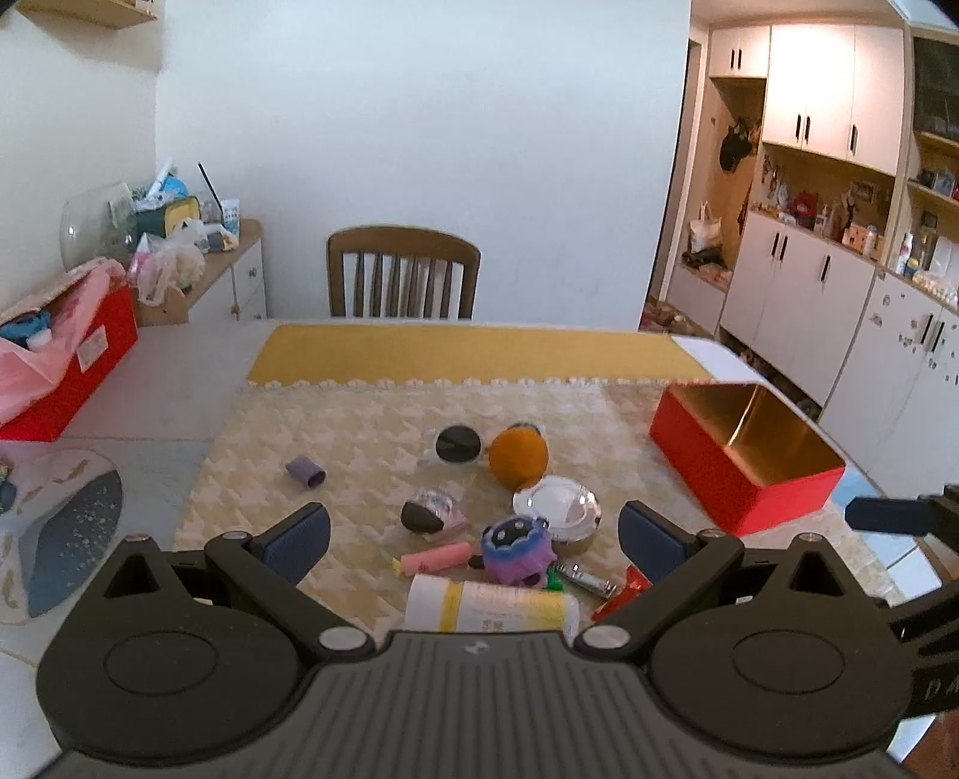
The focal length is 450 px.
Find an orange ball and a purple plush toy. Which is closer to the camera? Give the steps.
Orange ball: pixel (517, 455), depth ≈ 38.5 cm
Purple plush toy: pixel (517, 550), depth ≈ 29.3 cm
Comparison: 29.3 < 38.5
Answer: purple plush toy
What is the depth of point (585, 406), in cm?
53.6
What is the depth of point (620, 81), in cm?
107.3
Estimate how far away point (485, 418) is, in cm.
49.6
